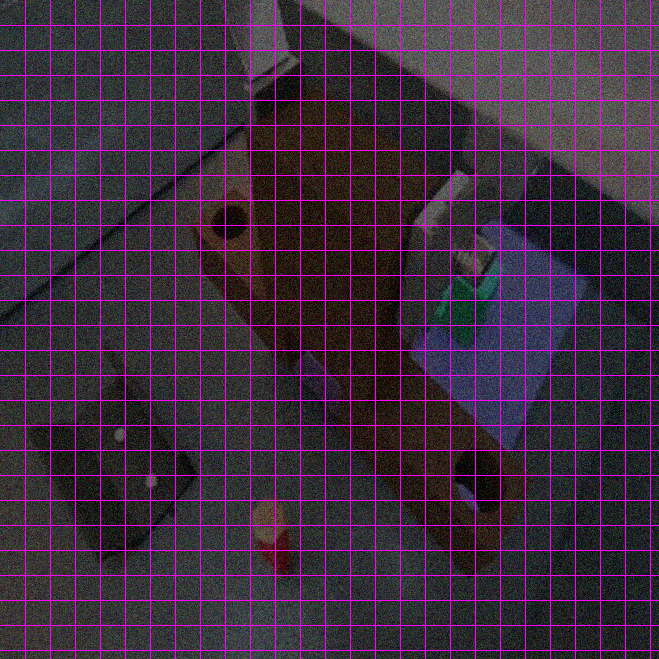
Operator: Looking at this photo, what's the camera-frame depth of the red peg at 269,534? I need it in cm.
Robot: Around 25.5cm.
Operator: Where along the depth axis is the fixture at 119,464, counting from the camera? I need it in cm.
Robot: Depth: 37.0cm.
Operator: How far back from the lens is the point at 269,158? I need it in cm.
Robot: The depth is 12.6cm.
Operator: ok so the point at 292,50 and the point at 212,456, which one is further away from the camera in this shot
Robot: The more distant is the point at 292,50.
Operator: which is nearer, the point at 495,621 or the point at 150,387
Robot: The point at 495,621 is in front.
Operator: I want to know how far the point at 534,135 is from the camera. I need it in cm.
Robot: Maybe 6.6cm.
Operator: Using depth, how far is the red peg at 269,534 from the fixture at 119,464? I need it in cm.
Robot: My estimate is 19.2cm.
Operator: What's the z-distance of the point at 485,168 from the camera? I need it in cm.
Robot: I'd estimate 9.4cm.
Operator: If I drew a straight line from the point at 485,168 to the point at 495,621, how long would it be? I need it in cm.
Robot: Close to 32.3cm.
